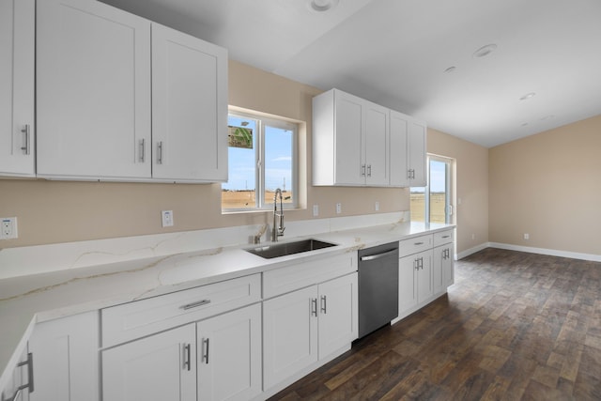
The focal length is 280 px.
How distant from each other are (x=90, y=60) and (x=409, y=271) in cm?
306

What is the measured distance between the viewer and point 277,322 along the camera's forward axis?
5.89ft

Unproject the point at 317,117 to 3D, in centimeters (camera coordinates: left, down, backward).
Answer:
(-18, -84, -282)

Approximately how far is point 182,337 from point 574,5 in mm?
3775

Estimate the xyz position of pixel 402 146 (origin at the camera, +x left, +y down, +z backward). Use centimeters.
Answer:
(-125, -66, -340)

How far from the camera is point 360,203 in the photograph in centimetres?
344

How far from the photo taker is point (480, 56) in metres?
2.86

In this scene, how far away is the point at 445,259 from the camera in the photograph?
3523 mm

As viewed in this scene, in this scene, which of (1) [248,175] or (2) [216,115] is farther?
(1) [248,175]

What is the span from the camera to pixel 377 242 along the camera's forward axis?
2516mm

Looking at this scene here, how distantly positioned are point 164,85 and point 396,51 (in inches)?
78.4

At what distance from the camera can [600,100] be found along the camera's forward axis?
452cm

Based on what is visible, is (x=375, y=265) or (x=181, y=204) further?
(x=375, y=265)

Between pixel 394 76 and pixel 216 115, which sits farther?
pixel 394 76

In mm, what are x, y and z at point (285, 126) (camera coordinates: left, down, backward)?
(157, -750, -2799)

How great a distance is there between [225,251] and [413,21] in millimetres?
2299

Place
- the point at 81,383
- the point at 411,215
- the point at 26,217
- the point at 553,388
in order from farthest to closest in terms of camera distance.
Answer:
1. the point at 411,215
2. the point at 553,388
3. the point at 26,217
4. the point at 81,383

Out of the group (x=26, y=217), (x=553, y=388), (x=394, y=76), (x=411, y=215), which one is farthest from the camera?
(x=411, y=215)

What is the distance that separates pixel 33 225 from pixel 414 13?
286cm

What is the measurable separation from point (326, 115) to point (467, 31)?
139 centimetres

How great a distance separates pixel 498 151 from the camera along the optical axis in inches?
256

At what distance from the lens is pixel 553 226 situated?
19.0 feet

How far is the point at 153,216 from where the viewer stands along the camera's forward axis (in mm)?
1918
